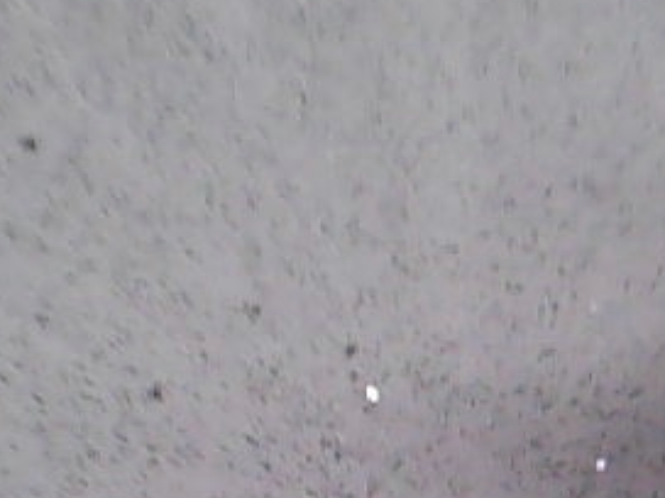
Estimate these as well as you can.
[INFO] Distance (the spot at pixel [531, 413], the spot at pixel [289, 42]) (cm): 14.7
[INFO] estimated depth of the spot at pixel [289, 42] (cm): 40.3
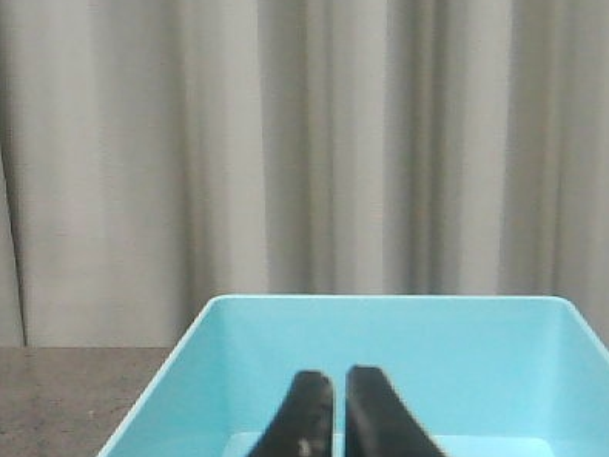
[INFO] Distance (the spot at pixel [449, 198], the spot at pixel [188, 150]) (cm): 24.5
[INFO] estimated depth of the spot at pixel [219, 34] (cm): 67.1
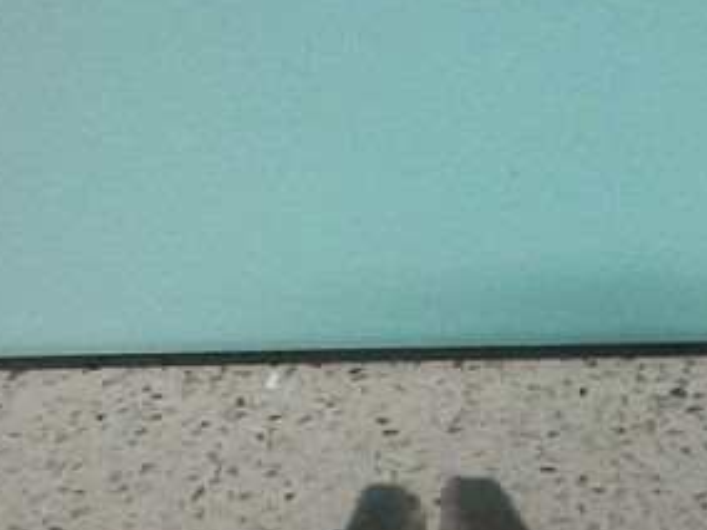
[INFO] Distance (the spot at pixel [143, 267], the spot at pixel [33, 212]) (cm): 2.0
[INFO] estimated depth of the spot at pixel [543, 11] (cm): 17.1
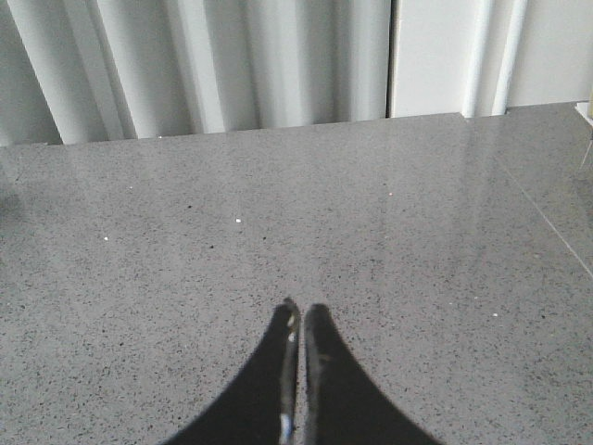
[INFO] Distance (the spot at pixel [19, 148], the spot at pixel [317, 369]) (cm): 82.7
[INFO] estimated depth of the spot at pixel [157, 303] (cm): 45.0
